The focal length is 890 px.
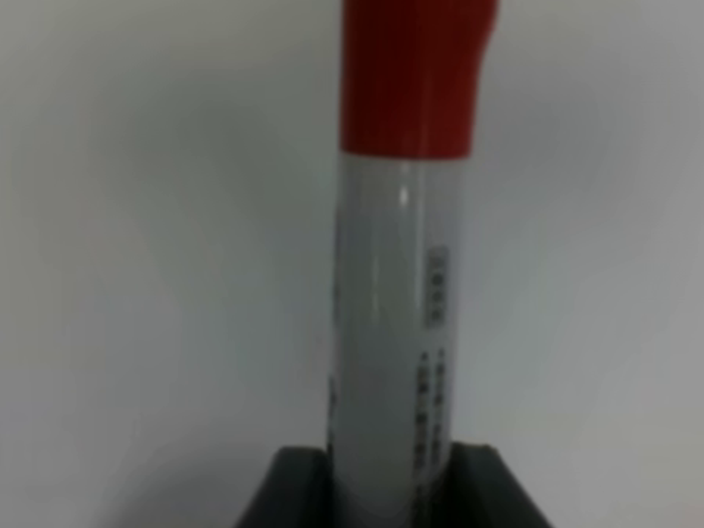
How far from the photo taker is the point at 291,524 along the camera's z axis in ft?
0.318

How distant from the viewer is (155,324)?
229mm

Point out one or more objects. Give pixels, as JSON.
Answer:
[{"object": "marker pen", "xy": [401, 306]}]

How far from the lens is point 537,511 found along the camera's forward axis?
0.099m

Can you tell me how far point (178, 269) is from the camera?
9.05 inches

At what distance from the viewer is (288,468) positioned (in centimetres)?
10.8
